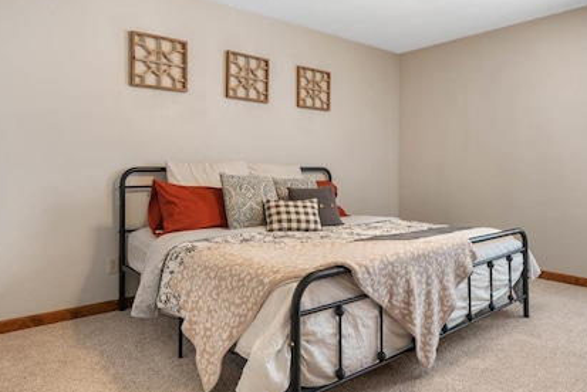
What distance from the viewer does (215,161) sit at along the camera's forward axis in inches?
153

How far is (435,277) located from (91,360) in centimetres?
190

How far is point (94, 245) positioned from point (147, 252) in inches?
24.6

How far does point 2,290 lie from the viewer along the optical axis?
3125 mm

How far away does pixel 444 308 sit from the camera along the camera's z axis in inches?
88.9

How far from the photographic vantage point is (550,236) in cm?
386

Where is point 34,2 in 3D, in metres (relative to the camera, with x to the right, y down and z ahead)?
(-1.68, -1.28, 3.12)

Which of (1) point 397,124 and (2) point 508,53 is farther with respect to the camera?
(1) point 397,124

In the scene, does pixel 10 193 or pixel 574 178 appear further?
pixel 574 178

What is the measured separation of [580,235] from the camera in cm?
365

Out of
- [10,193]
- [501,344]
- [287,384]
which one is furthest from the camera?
[10,193]

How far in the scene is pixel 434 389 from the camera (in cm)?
205

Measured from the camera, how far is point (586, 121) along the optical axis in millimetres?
3552

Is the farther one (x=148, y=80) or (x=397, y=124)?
(x=397, y=124)

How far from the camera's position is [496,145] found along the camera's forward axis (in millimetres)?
4225

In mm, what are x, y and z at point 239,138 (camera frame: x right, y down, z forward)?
(-462, -519, 4048)

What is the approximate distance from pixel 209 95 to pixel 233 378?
93.5 inches

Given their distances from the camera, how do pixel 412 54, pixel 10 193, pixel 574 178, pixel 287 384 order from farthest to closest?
pixel 412 54 → pixel 574 178 → pixel 10 193 → pixel 287 384

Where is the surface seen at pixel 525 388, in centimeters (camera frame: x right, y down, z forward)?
(109, 90, 201)

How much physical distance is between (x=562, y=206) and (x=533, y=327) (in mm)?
1536

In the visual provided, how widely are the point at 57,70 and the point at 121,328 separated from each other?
1.78 metres

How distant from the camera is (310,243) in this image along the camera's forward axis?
2.56 meters

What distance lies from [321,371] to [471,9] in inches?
131
